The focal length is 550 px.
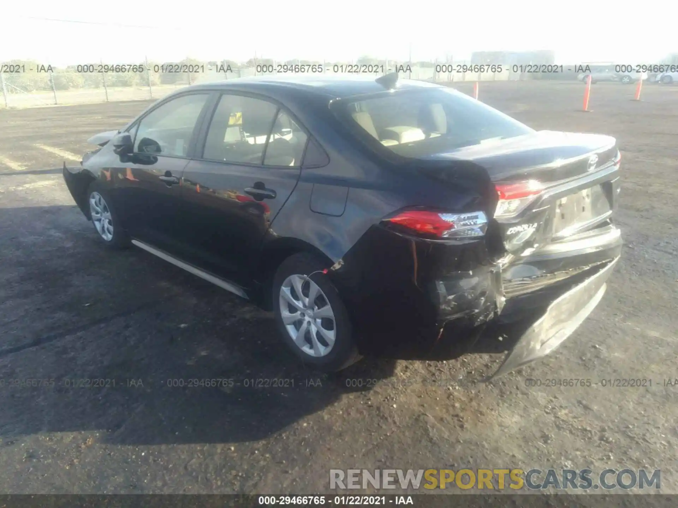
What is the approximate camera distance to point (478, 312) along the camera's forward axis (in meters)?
2.69

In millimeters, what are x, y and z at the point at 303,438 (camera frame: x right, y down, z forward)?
(-182, 947, 2801)

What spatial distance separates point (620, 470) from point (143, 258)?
171 inches

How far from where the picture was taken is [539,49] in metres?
63.1

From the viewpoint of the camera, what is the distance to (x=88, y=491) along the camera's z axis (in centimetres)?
249

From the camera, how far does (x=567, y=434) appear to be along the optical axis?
2777mm

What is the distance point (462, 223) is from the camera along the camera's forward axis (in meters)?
2.60

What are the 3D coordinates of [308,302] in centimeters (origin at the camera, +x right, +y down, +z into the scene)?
(-18, 29, 324)

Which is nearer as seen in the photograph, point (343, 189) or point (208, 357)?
point (343, 189)

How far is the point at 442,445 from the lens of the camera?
2.73 m

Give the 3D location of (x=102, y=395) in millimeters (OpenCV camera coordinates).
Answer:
(-1374, 824, 3178)

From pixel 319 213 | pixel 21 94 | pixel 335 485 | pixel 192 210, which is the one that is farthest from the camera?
pixel 21 94

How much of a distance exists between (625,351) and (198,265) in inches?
119

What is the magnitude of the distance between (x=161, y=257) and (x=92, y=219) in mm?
1576

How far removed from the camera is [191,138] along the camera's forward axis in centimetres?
407

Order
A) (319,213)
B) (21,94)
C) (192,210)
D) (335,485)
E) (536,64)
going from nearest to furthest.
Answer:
(335,485), (319,213), (192,210), (21,94), (536,64)

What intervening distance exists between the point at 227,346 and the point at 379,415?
1217mm

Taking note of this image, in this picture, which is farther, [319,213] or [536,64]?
[536,64]

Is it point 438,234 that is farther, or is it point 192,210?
point 192,210

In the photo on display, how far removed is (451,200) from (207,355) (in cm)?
193

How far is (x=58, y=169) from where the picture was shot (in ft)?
31.7

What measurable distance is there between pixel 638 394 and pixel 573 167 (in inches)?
52.5

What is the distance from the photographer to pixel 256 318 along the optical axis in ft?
13.3
